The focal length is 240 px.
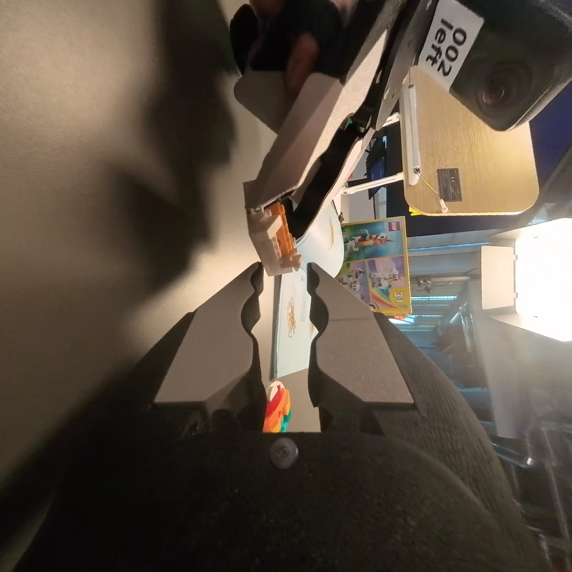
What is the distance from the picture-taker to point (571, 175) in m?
1.39

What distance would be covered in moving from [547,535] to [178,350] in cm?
546.8

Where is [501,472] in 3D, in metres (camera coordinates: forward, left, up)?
(0.051, -0.046, -0.040)

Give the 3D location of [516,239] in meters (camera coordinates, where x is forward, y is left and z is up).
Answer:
(0.634, -0.610, 0.124)

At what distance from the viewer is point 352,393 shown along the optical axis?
6.5 centimetres

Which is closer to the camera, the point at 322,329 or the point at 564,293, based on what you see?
the point at 322,329

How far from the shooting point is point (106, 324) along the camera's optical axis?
0.09 m

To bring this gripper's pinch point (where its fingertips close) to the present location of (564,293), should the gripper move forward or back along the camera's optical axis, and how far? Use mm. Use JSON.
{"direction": "forward", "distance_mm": 276}

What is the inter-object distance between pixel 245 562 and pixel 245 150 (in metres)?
0.22

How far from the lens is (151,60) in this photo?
0.374ft

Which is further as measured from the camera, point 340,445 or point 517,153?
point 517,153

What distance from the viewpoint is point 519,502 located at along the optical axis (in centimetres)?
358.7

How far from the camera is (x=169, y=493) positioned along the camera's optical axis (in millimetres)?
45

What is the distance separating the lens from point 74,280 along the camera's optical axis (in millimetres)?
82

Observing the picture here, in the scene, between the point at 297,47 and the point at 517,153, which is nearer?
the point at 297,47

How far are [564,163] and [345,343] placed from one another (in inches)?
87.30

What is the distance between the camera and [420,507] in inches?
1.68

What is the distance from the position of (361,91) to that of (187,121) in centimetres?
9.4

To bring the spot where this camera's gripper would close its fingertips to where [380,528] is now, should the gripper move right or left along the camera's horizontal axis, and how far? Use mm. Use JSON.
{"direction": "right", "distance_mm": 16}

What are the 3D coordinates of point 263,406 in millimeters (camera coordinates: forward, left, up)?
(194, 18, -97)

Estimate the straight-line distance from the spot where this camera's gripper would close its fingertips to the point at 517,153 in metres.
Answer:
0.59

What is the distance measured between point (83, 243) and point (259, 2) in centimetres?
15.7

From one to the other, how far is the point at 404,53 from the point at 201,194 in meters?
0.14

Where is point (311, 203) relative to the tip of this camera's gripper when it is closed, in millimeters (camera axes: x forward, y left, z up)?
(12, -18, 43)

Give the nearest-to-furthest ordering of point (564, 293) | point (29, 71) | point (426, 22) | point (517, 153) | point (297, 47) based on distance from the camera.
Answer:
1. point (29, 71)
2. point (297, 47)
3. point (426, 22)
4. point (564, 293)
5. point (517, 153)

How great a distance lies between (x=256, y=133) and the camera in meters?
0.21

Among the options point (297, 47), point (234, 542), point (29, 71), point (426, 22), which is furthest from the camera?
point (426, 22)
